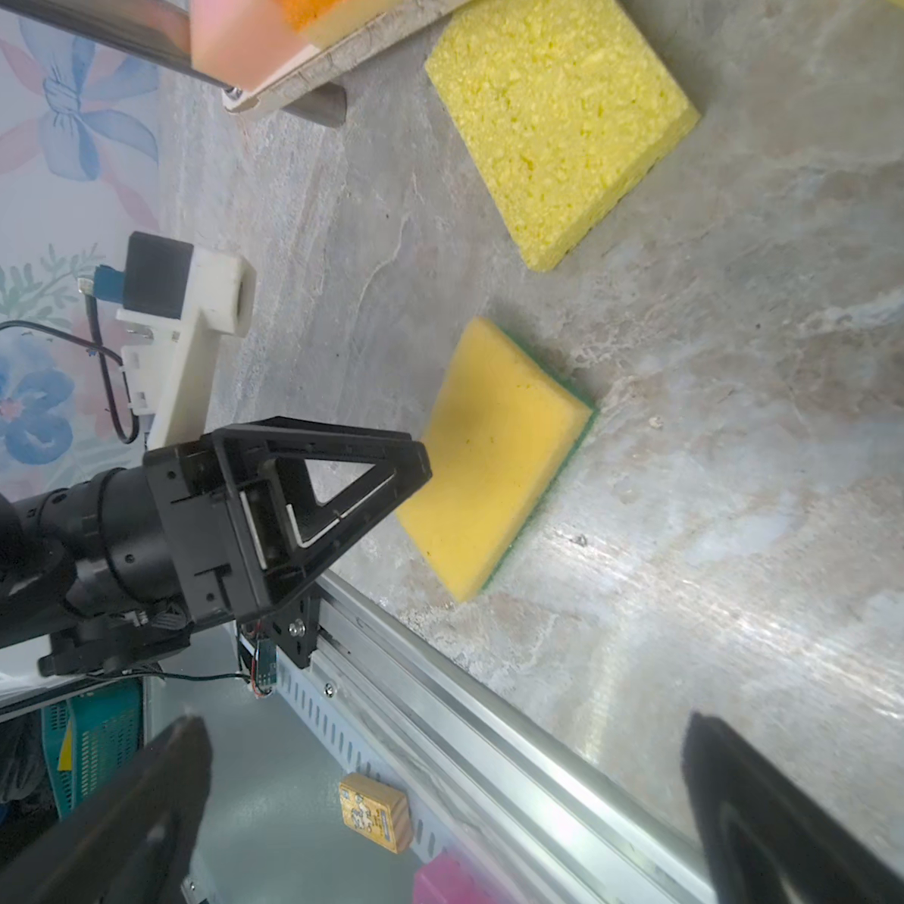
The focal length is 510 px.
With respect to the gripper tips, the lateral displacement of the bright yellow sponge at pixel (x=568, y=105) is 0.044 m to the right.
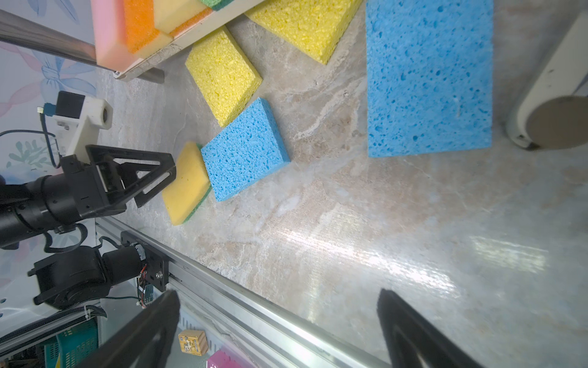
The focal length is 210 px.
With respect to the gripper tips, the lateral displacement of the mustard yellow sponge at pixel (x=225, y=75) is 0.073 m to the left.
